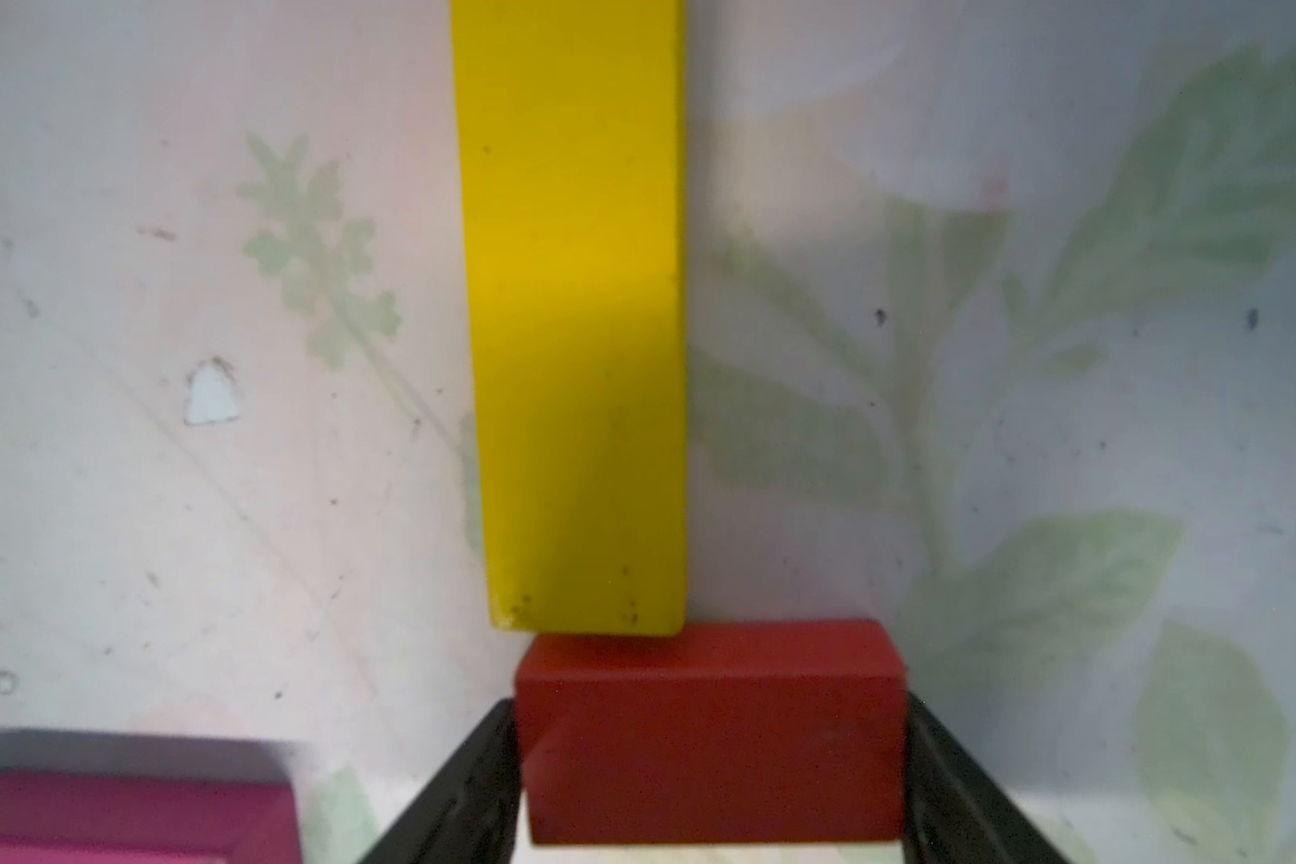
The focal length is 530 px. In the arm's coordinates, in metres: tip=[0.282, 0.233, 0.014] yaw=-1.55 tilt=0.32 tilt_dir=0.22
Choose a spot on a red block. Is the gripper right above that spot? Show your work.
Red block: pixel (711, 751)
Where the gripper would land: (687, 712)
Gap right in the image ≈ 0.004 m
Gap up in the image ≈ 0.006 m, ignoring height (the point only appears below the landing spot because of the viewpoint)
Image right, in the arm's axes = (cos(yaw), sin(yaw)) = (cos(-1.55), sin(-1.55)) = (0.021, -1.000)
Image up, in the arm's axes = (-sin(yaw), cos(yaw)) = (1.000, 0.021)
Move = gap right × image right + gap up × image up = 0.004 × (0.021, -1.000) + 0.006 × (1.000, 0.021) = (0.006, -0.004) m
New position = tip + move = (0.282, 0.233) + (0.006, -0.004) = (0.288, 0.229) m
Distance to move = √(0.006² + (-0.004)²) = 0.007 m
Lined up (within 0.02 m)? 0.007 < 0.02, so yes
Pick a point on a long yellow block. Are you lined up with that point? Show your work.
Long yellow block: pixel (572, 281)
Where the gripper would land: (687, 712)
Gap right in the image ≈ -0.016 m
Gap up in the image ≈ 0.069 m
Image right, in the arm's axes = (cos(yaw), sin(yaw)) = (cos(-1.55), sin(-1.55)) = (0.021, -1.000)
Image up, in the arm's axes = (-sin(yaw), cos(yaw)) = (1.000, 0.021)
Move = gap right × image right + gap up × image up = -0.016 × (0.021, -1.000) + 0.069 × (1.000, 0.021) = (0.069, 0.017) m
New position = tip + move = (0.282, 0.233) + (0.069, 0.017) = (0.351, 0.250) m
Distance to move = √(0.069² + 0.017²) = 0.071 m
Lined up (within 0.02 m)? 0.071 ≥ 0.02, so no
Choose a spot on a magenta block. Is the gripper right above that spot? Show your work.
Magenta block: pixel (111, 813)
Where the gripper would land: (687, 712)
Gap right in the image ≈ -0.107 m
Gap up in the image ≈ -0.021 m
Image right, in the arm's axes = (cos(yaw), sin(yaw)) = (cos(-1.55), sin(-1.55)) = (0.021, -1.000)
Image up, in the arm's axes = (-sin(yaw), cos(yaw)) = (1.000, 0.021)
Move = gap right × image right + gap up × image up = -0.107 × (0.021, -1.000) + (-0.021) × (1.000, 0.021) = (-0.023, 0.107) m
New position = tip + move = (0.282, 0.233) + (-0.023, 0.107) = (0.259, 0.340) m
Distance to move = √((-0.023)² + 0.107²) = 0.109 m
Lined up (within 0.02 m)? 0.109 ≥ 0.02, so no
